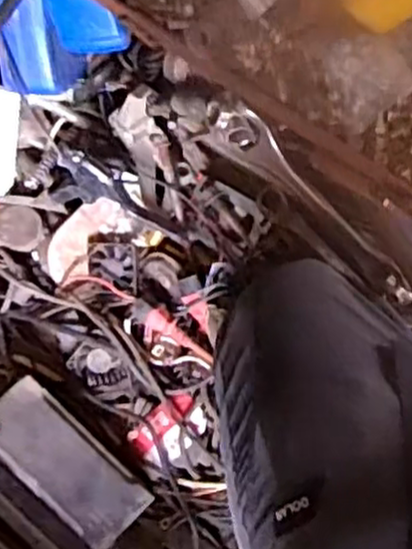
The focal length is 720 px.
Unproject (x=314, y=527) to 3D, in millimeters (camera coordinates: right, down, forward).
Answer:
(69, 161, 455)

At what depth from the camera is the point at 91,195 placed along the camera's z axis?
697 mm

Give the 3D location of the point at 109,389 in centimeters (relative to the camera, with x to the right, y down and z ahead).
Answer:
(-9.1, 11.2, 72.6)

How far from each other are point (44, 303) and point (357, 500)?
1.336ft

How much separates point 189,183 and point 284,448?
327mm

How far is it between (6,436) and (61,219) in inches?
8.46

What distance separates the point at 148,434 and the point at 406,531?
330 mm

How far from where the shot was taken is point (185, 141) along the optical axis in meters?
0.71

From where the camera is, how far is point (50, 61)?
0.65 meters

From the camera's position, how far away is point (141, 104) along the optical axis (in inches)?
26.37

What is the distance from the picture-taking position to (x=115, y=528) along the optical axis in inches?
26.34

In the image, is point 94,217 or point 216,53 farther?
point 94,217

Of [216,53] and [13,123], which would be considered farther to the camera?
[13,123]

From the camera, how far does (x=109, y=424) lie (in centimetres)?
74.1

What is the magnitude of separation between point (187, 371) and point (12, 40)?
0.33m

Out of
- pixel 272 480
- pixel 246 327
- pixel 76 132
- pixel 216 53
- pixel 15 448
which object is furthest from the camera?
pixel 76 132

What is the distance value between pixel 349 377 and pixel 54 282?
14.19 inches

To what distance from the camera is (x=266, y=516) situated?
0.48 metres

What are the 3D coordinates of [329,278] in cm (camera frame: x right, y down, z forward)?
(10.1, 0.4, 57.8)

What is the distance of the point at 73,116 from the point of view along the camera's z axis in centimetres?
74.4

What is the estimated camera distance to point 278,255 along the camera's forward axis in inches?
27.02

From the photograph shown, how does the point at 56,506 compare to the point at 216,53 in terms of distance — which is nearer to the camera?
the point at 216,53

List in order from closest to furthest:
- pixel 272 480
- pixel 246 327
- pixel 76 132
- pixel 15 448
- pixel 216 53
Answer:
1. pixel 216 53
2. pixel 272 480
3. pixel 246 327
4. pixel 15 448
5. pixel 76 132
